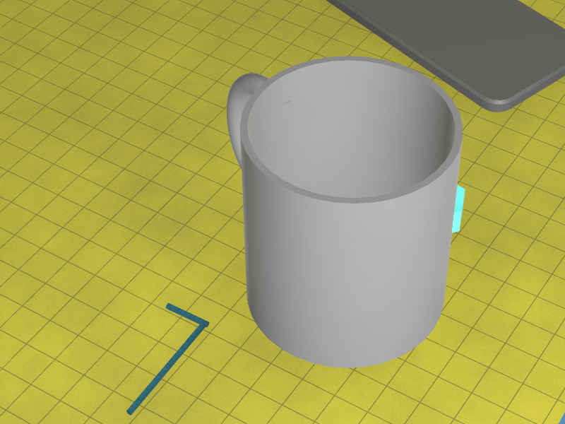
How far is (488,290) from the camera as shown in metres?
0.61

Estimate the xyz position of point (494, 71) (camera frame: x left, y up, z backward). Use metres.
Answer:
(-0.110, 0.073, -0.708)

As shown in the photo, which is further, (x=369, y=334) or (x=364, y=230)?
(x=369, y=334)

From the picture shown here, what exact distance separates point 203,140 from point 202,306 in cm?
11.1

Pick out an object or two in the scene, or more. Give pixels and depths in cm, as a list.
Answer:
- mug (344, 249): 52.9 cm

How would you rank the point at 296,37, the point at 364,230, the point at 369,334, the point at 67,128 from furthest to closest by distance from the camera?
the point at 296,37
the point at 67,128
the point at 369,334
the point at 364,230

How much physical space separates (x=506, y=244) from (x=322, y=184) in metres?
0.09

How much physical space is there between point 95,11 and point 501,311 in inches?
11.87

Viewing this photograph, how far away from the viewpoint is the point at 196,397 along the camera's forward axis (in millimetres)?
570

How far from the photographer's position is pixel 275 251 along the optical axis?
21.55 inches

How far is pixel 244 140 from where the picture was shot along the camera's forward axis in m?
0.54

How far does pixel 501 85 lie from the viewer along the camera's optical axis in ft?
2.30

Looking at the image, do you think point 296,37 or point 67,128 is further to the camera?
point 296,37

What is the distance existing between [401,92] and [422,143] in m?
0.03

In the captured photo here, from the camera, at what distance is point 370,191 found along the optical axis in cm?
62.3

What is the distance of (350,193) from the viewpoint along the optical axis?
0.63 m

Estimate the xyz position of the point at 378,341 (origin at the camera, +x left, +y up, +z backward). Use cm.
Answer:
(-4.1, -5.5, -57.1)

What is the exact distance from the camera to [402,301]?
558mm
